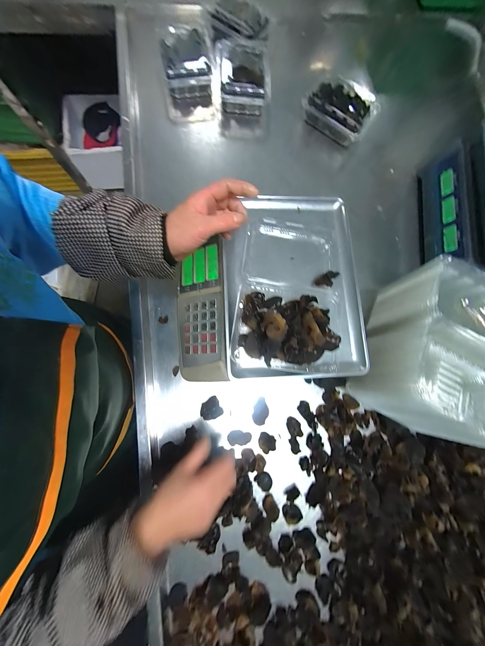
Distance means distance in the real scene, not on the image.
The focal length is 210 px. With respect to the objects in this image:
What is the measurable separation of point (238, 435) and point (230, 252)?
35.9 cm

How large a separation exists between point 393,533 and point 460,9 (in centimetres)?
151.4

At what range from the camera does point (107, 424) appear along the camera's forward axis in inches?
12.31

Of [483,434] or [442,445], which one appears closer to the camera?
[483,434]

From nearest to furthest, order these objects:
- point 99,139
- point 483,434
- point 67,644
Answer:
point 67,644
point 483,434
point 99,139

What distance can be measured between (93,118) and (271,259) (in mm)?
1503

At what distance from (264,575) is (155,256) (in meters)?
0.578

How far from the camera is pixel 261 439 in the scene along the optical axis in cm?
43.4

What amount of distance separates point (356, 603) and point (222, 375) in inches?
18.81

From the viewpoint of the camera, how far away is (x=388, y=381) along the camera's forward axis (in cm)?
36.7

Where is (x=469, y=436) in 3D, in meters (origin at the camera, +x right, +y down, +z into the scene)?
(0.334, 0.168, 0.314)

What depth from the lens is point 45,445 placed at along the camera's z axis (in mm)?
168

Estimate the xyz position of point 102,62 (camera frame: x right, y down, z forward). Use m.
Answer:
(-0.655, -1.216, 0.995)

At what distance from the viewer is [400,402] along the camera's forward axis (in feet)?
1.163

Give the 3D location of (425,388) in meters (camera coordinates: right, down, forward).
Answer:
(0.280, 0.100, 0.326)

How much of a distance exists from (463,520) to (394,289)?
17.92 inches

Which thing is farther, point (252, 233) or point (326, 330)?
point (252, 233)

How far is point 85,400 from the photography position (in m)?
0.209

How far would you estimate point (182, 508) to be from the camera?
0.276 metres

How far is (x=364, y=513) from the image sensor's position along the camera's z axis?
1.289 ft

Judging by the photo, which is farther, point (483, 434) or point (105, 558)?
point (483, 434)

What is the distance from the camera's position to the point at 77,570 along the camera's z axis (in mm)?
224

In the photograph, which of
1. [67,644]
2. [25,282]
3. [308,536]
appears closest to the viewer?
[25,282]
